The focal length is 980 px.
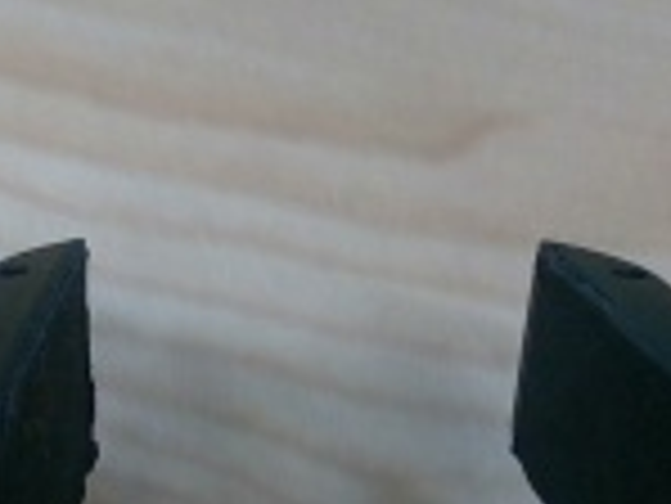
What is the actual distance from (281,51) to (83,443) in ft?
0.252

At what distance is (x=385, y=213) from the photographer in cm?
14.4

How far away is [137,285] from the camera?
0.129 meters

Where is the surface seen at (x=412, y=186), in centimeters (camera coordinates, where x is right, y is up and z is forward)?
(1.1, 1.0, 14.8)

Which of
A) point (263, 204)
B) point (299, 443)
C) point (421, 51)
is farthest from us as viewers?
point (421, 51)

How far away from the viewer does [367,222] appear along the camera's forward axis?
0.143 meters

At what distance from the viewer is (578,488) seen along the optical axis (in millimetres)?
90

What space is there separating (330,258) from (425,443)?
0.029 m

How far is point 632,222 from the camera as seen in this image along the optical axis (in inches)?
6.00

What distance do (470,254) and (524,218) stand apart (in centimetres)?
1.2

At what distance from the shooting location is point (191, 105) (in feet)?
0.492

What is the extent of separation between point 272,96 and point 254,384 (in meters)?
0.051

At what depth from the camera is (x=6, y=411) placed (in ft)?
0.221

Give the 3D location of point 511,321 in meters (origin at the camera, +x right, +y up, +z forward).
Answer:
(0.023, -0.010, 0.138)

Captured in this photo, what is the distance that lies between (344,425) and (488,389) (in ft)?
0.067

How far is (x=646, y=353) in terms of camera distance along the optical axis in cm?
7.9

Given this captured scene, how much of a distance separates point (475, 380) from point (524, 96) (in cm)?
5.4

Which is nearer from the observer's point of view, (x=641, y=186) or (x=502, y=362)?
(x=502, y=362)

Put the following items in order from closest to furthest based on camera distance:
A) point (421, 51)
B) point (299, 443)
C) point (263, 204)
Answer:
point (299, 443)
point (263, 204)
point (421, 51)

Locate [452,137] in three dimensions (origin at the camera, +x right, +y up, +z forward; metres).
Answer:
(0.018, 0.018, 0.156)

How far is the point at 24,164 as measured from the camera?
137mm
